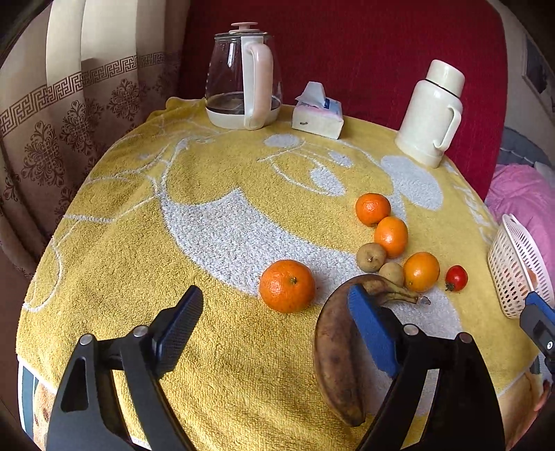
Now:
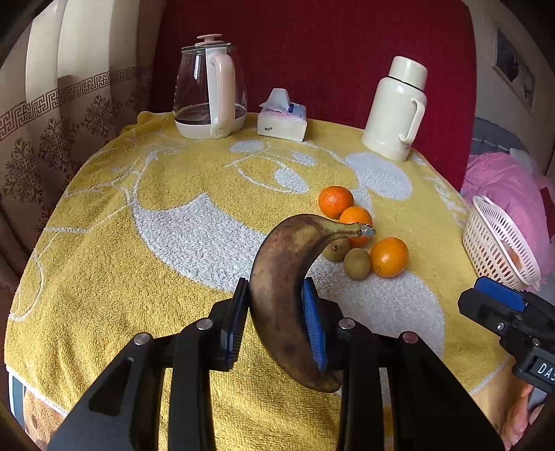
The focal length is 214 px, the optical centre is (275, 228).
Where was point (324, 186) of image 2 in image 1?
[361, 190]
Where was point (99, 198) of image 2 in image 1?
[124, 187]
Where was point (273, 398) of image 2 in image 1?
[299, 408]
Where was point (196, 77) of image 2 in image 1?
[230, 65]
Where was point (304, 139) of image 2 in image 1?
[339, 137]
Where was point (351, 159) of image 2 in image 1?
[386, 162]
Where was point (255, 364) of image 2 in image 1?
[284, 374]
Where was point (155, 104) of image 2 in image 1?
[183, 90]
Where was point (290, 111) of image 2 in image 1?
[326, 107]
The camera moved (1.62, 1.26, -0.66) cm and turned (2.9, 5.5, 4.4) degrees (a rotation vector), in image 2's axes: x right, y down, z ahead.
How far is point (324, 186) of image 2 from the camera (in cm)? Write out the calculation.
In image 1: (361, 190)
Lens distortion: too large to triangulate
Depth ≈ 28.3 cm
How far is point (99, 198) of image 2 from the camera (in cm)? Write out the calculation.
In image 1: (124, 187)
Lens distortion: too large to triangulate
Depth ≈ 21.1 cm
